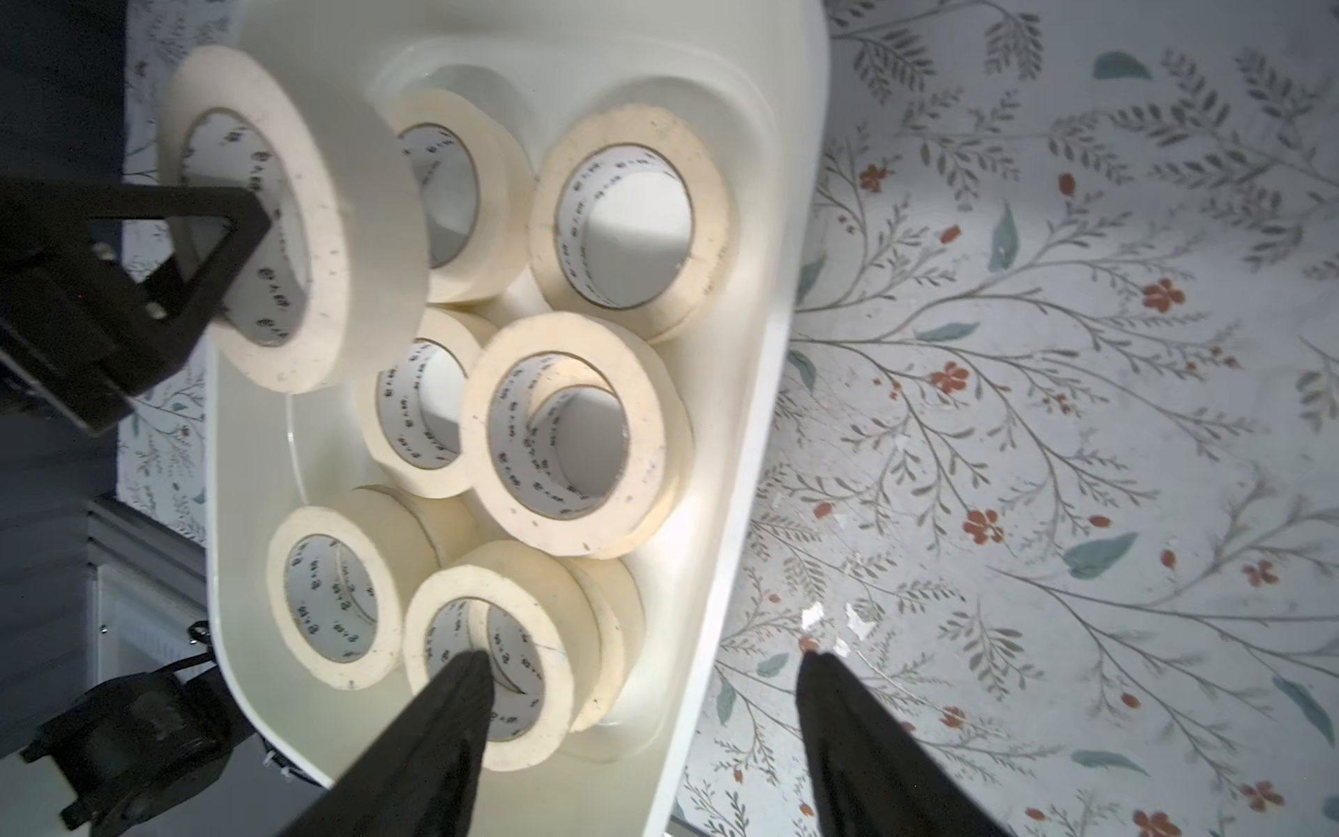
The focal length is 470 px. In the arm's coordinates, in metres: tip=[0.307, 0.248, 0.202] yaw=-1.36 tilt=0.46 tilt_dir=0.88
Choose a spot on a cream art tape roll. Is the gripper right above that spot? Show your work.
Cream art tape roll: pixel (323, 303)
Spot straight below the gripper: (730, 515)
Error right in the picture ≈ -0.153 m
Error up in the picture ≈ 0.080 m
Picture right, in the arm's axes = (cos(yaw), sin(yaw)) = (cos(-1.36), sin(-1.36)) = (0.209, -0.978)
Picture up, in the arm's axes = (-sin(yaw), cos(yaw)) = (0.978, 0.209)
Move = error right × picture right + error up × picture up = -0.153 × (0.209, -0.978) + 0.080 × (0.978, 0.209) = (0.046, 0.166) m
Target = tip + move = (0.307, 0.248) + (0.046, 0.166) = (0.353, 0.414) m
Distance to move = √(0.046² + 0.166²) = 0.172 m
Lined up (within 0.02 m)? 0.172 ≥ 0.02, so no
